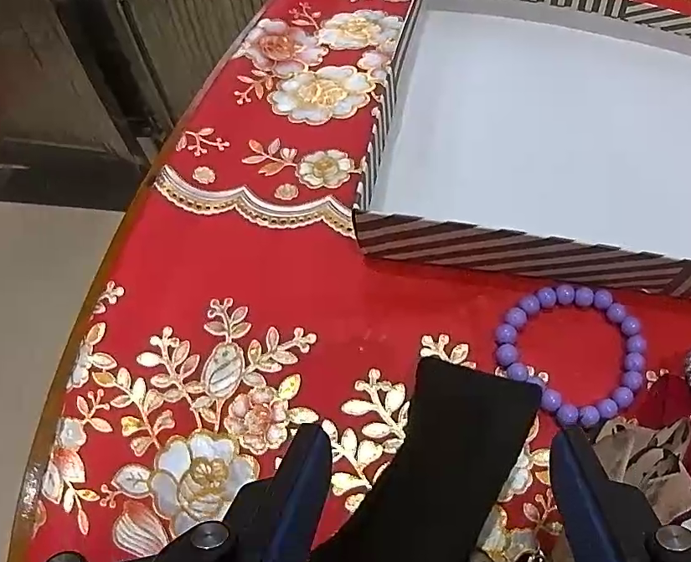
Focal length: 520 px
| the spot at pixel (649, 489) depth from viewpoint (millimeters) | 134 |
| the spot at pixel (3, 425) vs the spot at pixel (619, 529) nearer | spot at pixel (619, 529) |
| measured depth of the spot at pixel (268, 137) (millimeters) | 297 |
